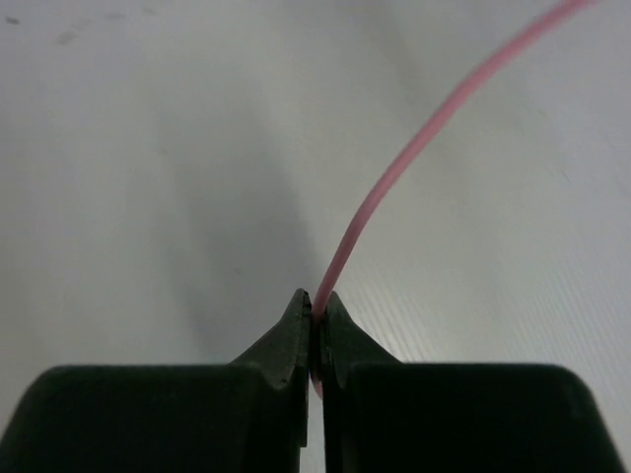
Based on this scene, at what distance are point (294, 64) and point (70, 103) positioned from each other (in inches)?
5.47

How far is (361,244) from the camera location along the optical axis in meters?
0.224

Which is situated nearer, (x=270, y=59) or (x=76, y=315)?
(x=76, y=315)

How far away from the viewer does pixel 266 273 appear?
22.2cm

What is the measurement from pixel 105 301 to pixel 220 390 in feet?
0.721

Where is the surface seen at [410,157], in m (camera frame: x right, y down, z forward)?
(0.054, -0.049, 0.231)

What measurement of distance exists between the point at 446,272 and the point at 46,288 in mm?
229

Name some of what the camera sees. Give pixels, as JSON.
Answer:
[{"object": "cable", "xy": [386, 181]}]

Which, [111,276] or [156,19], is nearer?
[111,276]

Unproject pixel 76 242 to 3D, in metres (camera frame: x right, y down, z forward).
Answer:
(-0.142, 0.002, 0.223)

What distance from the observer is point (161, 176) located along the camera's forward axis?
9.01 inches

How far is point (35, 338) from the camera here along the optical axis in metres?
0.216

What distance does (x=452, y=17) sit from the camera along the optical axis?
24.3cm

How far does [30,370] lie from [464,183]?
27.0 cm

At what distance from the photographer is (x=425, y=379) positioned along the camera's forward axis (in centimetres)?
3.3

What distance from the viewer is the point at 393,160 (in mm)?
231

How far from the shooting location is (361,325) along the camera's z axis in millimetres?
218
